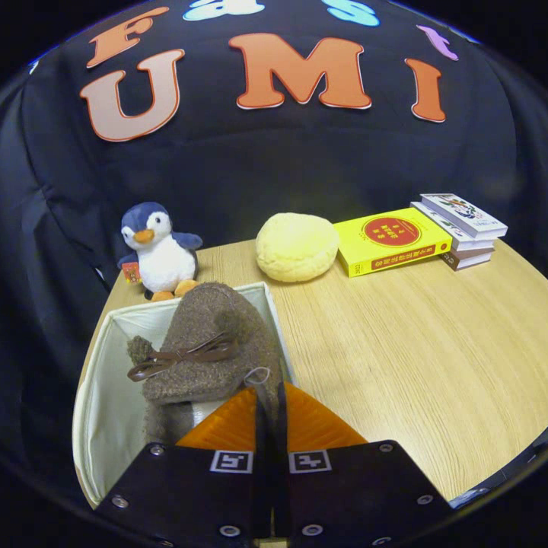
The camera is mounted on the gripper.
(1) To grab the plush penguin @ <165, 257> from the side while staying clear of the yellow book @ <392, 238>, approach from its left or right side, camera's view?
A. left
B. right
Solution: A
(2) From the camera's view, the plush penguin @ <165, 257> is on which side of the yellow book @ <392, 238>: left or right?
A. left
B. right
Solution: A
